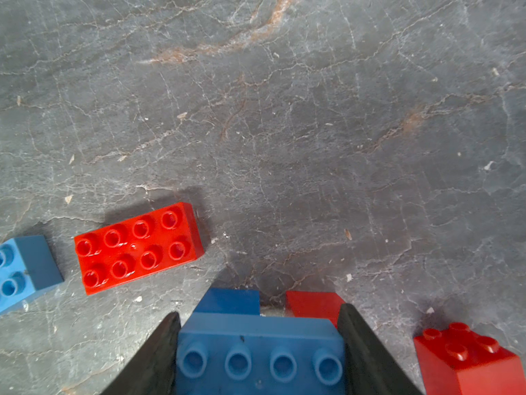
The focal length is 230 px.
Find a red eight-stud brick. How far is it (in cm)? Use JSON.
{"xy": [139, 245], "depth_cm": 12.9}
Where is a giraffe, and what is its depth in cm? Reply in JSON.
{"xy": [259, 352], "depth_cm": 8.0}
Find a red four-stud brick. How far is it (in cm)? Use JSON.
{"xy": [465, 359], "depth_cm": 11.5}
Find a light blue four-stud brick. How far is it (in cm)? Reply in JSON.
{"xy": [4, 278], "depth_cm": 12.8}
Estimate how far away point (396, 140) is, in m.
0.15
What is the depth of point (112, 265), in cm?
12.3
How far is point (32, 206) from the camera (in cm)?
14.9
